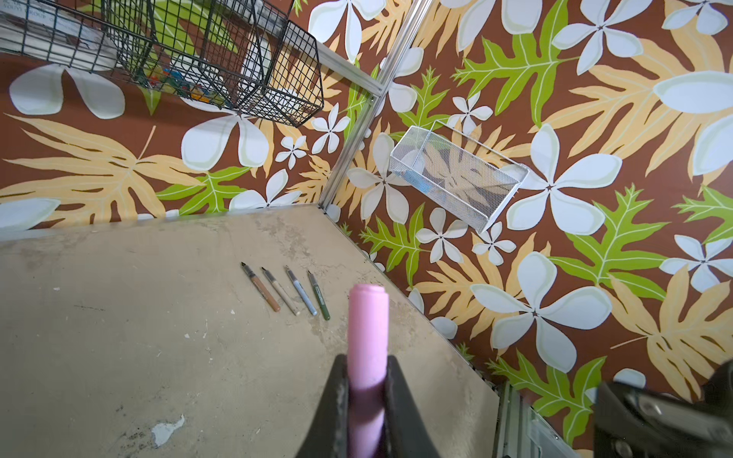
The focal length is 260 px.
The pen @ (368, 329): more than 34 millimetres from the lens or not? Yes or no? yes
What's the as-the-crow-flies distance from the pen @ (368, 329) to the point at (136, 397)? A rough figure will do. Looks like 377 millimetres.
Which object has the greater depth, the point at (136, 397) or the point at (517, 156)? The more distant is the point at (517, 156).
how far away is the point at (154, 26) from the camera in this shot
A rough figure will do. The depth is 317 millimetres.
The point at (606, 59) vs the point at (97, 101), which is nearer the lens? The point at (97, 101) is nearer.
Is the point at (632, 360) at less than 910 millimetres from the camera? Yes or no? yes
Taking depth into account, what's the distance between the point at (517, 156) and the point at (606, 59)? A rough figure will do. ~210 millimetres
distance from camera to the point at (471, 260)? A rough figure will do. Looks like 676 millimetres.
